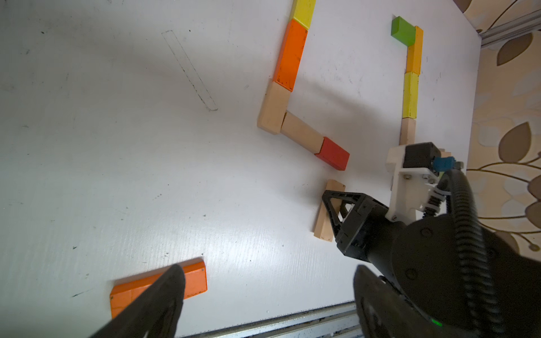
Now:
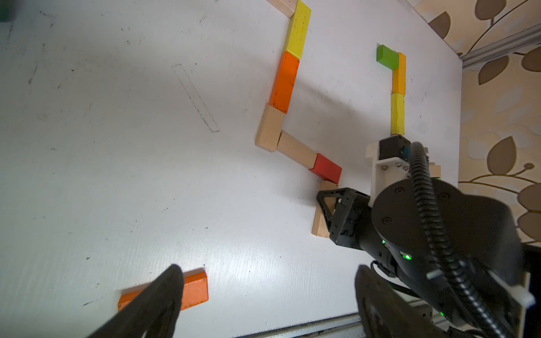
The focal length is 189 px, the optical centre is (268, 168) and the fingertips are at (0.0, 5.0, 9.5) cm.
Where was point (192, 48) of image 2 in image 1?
[185, 12]
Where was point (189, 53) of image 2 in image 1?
[182, 17]
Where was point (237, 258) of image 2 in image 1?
[237, 247]
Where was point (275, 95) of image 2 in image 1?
[280, 71]
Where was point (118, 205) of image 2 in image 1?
[105, 190]
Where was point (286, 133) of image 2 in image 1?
[291, 114]
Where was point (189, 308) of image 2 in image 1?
[186, 298]
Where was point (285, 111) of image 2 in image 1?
[290, 89]
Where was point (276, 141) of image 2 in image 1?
[280, 123]
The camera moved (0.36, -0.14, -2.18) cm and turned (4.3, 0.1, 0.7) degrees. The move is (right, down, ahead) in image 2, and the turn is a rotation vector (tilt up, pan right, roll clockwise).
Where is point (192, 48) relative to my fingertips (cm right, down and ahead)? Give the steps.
In image 1: (185, 12)
Lens distortion: small
Without the rotation = (185, 12) rotated by (-4.3, -0.1, -0.7) degrees = (188, 35)
Disparity in y = 35 - 48 = -13 px
Pixels from centre = 35 - 168 = -133 px
Depth = (focal length · move down - pixels from centre · move ahead) / disparity = (189 · (-0.14) - (-133) · (-2.18)) / (-13) = (-26.46 - 289.94) / (-13) = -316.4 / (-13) = 24.3 cm
Right of the camera ≈ -9.9 cm
Down from the camera ≈ -14.5 cm
Offset = (right, down, depth) - fingertips = (-9.9, -14.5, 24.3) - (0.0, 5.0, 9.5) = (-9.9, -19.5, 14.8) cm
Between the fingers? no
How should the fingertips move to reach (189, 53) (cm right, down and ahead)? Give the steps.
In image 1: (182, 17)
Lens distortion: small
Without the rotation = (182, 17) rotated by (-4.3, -0.1, -0.7) degrees = (185, 40)
Disparity in y = 40 - 53 = -13 px
Pixels from centre = 40 - 168 = -128 px
Depth = (focal length · move down - pixels from centre · move ahead) / disparity = (189 · (-0.14) - (-128) · (-2.18)) / (-13) = (-26.46 - 279.04) / (-13) = -305.5 / (-13) = 23.5 cm
Right of the camera ≈ -9.9 cm
Down from the camera ≈ -13.5 cm
Offset = (right, down, depth) - fingertips = (-9.9, -13.5, 23.5) - (0.0, 5.0, 9.5) = (-9.9, -18.5, 14.0) cm
Between the fingers? no
